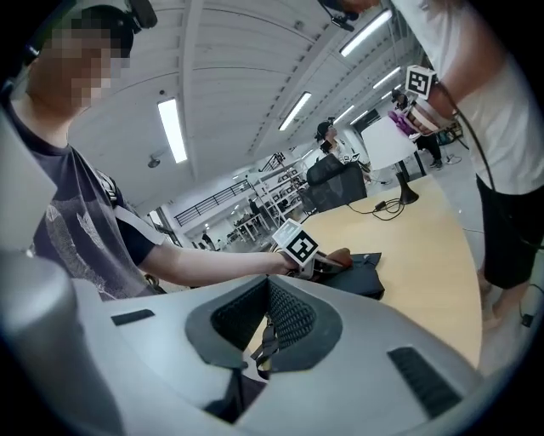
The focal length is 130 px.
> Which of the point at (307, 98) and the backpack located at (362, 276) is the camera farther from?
point at (307, 98)
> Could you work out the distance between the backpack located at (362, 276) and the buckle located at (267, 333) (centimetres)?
30.3
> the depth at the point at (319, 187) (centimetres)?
111.2
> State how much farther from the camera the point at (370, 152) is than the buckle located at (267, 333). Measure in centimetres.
15.7
